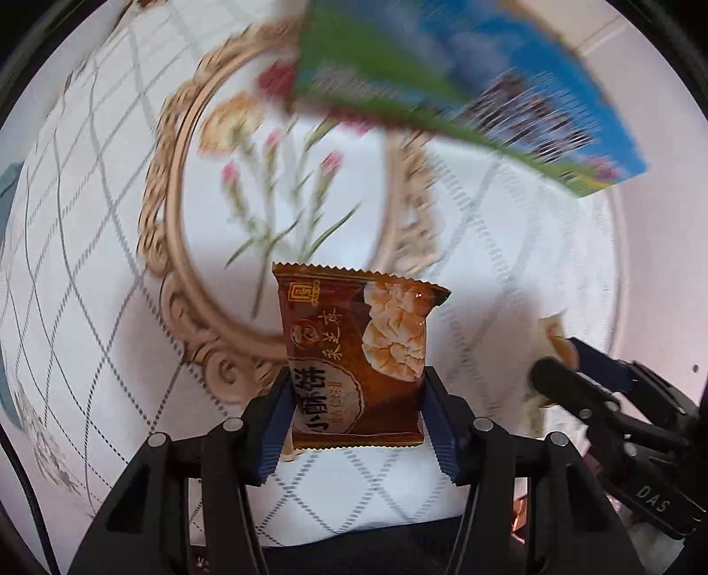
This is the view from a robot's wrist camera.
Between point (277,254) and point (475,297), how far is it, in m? A straight line from point (475,297) to point (277,254) would be 0.143 metres long.
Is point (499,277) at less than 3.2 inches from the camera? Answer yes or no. No
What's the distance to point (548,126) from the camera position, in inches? Relative to the camera, point (548,126) sits at a depth of 5.3 inches.
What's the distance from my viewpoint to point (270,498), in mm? Along the camera's viewing axis, point (270,498) is 166 millimetres out.
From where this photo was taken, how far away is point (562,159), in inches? The depth of point (562,159) is 6.6 inches.
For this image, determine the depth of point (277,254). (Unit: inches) Point (277,254) is at a depth of 6.5 inches.
